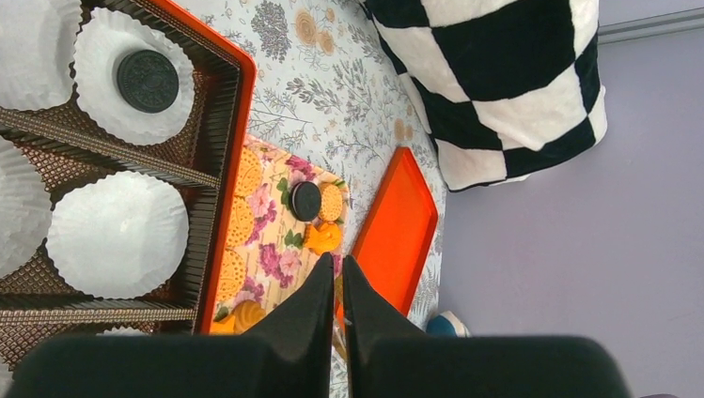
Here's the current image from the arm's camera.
[INFO] nearer of point column 480, row 219 and point column 287, row 280: Point column 287, row 280
[INFO] distance camera to point column 161, row 88: 12.3 in
[INFO] far object point column 118, row 14 vs point column 503, row 54: Point column 503, row 54
[INFO] point column 287, row 280 → point column 50, row 137 length: 11.0 in
[INFO] estimated depth of point column 0, row 366: 8.9 in
[INFO] point column 50, row 137 depth from viewpoint: 8.8 in
